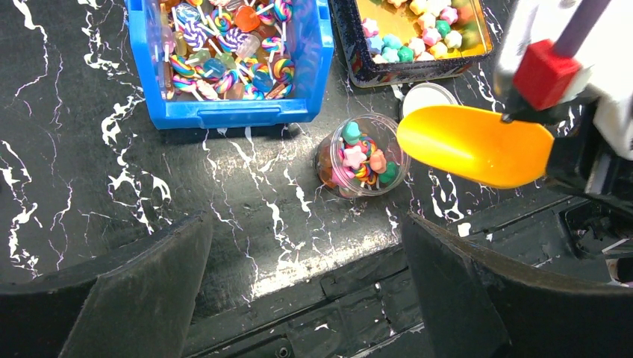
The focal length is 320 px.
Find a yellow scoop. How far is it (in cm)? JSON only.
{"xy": [455, 137], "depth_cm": 28.4}
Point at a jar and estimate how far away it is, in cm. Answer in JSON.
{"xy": [350, 182], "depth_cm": 31.2}
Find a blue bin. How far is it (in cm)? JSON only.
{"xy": [308, 29], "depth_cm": 28.4}
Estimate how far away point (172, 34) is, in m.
0.295
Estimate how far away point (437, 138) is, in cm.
28.9
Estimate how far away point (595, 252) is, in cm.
45.1
